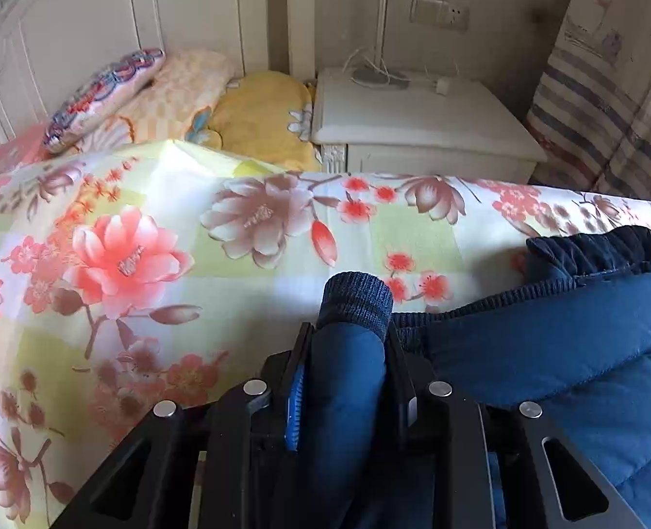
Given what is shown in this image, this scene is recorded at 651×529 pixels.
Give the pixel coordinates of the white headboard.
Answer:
[103, 11]

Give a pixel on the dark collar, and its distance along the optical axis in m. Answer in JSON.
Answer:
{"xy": [603, 249], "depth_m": 0.152}

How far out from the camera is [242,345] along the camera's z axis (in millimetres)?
147

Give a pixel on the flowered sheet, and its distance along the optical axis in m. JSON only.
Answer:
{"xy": [152, 278], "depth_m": 0.163}

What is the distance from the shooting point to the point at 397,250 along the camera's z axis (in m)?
0.180

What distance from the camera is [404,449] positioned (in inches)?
2.54

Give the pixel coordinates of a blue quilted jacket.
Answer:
(612, 365)

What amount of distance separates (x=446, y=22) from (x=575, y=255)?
0.823 m

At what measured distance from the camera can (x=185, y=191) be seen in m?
0.199

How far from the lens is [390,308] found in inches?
4.61

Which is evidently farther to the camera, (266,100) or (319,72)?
(319,72)

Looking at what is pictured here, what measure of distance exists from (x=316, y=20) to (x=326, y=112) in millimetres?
340

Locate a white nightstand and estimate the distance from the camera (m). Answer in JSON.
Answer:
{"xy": [419, 118], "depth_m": 0.555}

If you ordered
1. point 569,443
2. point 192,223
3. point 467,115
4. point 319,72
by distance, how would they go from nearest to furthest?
point 569,443, point 192,223, point 467,115, point 319,72

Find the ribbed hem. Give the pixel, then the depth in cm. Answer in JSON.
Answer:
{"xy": [356, 297], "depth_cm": 11.1}

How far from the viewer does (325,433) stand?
77mm

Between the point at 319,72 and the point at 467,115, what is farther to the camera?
the point at 319,72

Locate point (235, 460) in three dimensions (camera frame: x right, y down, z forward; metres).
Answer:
(-0.021, 0.043, 0.054)

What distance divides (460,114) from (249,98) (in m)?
0.491

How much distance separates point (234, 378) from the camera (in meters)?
0.138

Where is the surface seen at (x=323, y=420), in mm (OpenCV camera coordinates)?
(-1, 45, 79)

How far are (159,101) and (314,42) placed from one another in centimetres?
43.2

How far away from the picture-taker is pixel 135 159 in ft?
0.617
